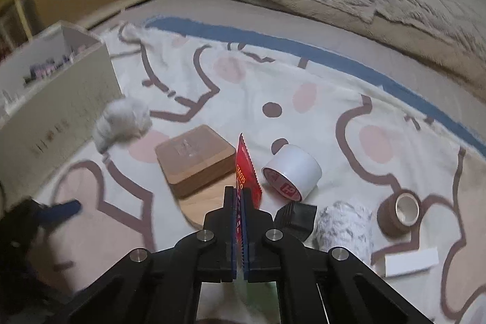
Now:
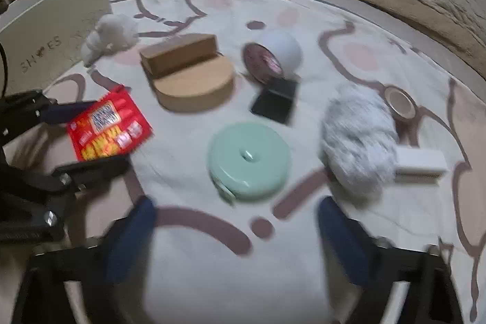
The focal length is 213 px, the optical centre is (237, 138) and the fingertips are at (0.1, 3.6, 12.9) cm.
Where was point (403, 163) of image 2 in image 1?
[395, 272]
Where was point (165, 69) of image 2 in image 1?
[189, 192]
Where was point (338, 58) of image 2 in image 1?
[354, 151]
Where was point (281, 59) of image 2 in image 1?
[299, 186]
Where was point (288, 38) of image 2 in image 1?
[306, 158]
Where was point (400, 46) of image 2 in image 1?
[415, 120]
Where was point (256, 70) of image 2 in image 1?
[275, 180]
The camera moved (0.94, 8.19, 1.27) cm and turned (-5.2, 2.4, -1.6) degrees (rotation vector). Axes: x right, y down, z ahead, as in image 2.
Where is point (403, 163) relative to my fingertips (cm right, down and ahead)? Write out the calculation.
In image 1: (395, 272)
Lens distortion: too large to triangulate
Estimated depth ≈ 11.0 cm
Right of the camera ≈ 11.1 cm
Down from the camera ≈ 1.6 cm
From the fingertips = (right, down, depth) − fingertips = (11.1, 1.6, 11.0) − (0.1, 3.6, 12.9) = (11.0, -2.0, -1.9) cm
Between the fingers? no
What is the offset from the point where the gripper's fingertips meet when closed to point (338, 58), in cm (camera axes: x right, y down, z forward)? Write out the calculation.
In image 1: (354, 151)
Lens distortion: too large to triangulate
Estimated depth ≈ 19.1 cm
Right of the camera ≈ 10.4 cm
Down from the camera ≈ -8.4 cm
From the fingertips = (right, down, depth) − fingertips = (10.4, -8.4, 19.1) − (0.1, 3.6, 12.9) = (10.3, -12.0, 6.2) cm
Between the fingers? no
